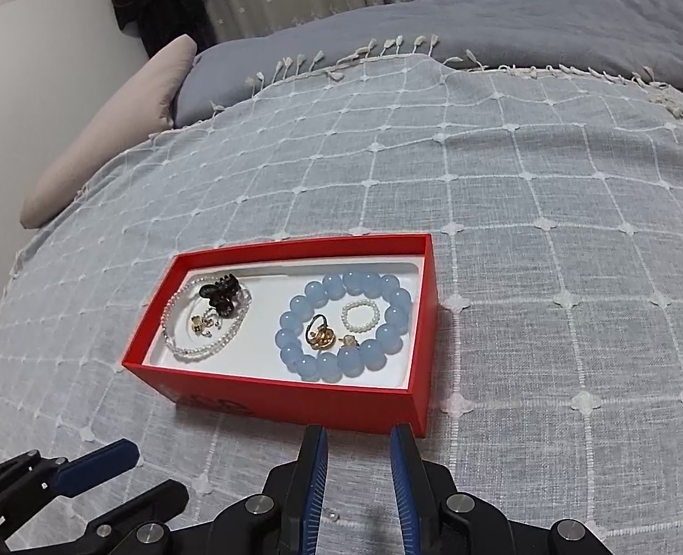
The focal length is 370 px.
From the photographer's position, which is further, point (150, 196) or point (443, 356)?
point (150, 196)

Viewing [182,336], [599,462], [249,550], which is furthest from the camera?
[182,336]

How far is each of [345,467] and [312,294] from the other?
0.096 m

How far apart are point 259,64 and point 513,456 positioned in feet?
2.592

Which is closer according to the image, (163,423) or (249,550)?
(249,550)

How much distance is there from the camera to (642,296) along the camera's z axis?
177 mm

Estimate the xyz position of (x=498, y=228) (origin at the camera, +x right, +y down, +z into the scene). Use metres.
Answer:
(0.114, -0.039, 0.251)

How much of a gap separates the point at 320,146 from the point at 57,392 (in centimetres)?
41.0

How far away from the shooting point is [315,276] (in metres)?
0.214

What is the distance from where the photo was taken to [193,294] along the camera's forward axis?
0.793 feet

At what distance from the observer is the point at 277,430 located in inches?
7.74

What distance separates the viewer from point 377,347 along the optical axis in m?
0.168

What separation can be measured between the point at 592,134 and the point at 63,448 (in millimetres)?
573

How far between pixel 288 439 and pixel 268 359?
0.157 ft

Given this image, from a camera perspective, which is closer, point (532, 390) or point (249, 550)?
point (249, 550)

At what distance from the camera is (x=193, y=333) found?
220mm

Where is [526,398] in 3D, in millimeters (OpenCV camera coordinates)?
(96, 60, 164)

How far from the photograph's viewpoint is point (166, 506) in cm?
12.7

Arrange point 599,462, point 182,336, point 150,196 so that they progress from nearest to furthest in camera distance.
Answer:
point 599,462 < point 182,336 < point 150,196

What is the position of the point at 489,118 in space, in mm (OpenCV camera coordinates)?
(170, -196, 383)

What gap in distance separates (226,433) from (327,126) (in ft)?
1.315

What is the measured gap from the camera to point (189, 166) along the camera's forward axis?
54.4 cm

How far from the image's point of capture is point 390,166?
0.347 meters
